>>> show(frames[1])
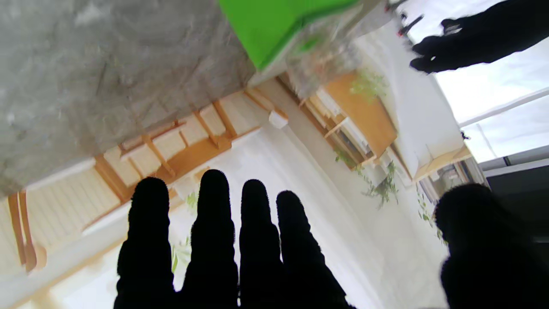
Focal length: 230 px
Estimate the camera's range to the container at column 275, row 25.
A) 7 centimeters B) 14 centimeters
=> B
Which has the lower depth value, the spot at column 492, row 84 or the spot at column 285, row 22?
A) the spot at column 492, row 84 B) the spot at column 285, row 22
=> B
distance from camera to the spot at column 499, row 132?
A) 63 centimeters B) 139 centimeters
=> B
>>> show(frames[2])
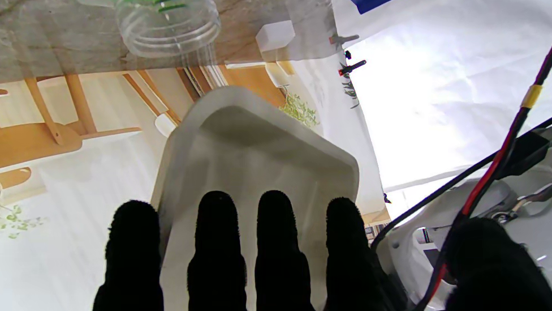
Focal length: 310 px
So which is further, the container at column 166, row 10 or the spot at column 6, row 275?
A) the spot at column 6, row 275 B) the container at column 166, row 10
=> A
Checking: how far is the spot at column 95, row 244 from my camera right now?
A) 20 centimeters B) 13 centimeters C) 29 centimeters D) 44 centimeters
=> D
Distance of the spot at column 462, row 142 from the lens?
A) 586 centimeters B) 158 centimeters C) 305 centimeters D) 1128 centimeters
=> B
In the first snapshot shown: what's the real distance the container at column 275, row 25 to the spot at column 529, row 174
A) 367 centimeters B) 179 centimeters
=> A
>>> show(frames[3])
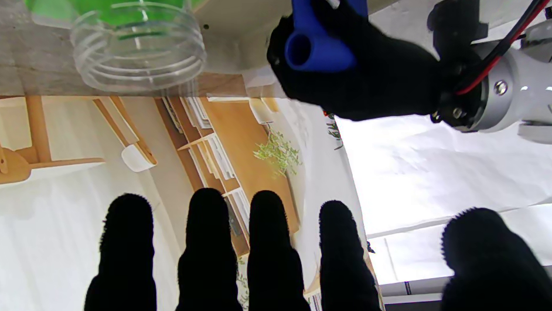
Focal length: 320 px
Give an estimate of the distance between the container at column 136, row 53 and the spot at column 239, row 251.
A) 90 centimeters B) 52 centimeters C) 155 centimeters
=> B
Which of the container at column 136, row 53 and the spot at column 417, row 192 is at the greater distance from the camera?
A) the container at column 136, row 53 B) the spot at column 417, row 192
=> B
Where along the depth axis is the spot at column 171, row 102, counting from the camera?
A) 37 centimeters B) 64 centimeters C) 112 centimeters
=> B
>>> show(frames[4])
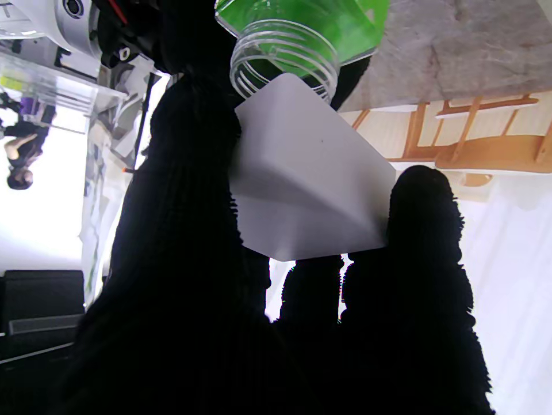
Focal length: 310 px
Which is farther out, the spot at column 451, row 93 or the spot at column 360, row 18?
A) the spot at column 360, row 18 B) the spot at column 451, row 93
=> B
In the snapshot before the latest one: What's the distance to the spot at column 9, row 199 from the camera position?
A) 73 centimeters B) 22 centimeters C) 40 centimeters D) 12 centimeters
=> C
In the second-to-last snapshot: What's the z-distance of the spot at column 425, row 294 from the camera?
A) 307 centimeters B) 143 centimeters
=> A
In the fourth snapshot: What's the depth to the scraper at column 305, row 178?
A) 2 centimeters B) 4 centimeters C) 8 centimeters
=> C
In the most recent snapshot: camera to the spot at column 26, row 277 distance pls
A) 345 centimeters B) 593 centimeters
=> A
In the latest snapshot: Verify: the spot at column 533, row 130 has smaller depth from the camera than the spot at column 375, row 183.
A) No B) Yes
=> A
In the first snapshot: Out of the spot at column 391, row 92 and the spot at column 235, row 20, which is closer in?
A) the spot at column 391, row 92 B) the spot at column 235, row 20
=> B
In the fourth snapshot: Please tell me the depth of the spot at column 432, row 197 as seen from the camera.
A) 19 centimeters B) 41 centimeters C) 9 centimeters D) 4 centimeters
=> C
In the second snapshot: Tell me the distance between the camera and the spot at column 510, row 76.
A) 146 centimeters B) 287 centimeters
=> A
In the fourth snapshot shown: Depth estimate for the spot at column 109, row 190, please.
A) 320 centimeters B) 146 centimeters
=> B
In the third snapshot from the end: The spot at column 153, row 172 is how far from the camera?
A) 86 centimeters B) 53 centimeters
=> B
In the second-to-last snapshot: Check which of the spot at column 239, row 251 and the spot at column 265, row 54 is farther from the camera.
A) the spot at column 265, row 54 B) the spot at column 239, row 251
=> B
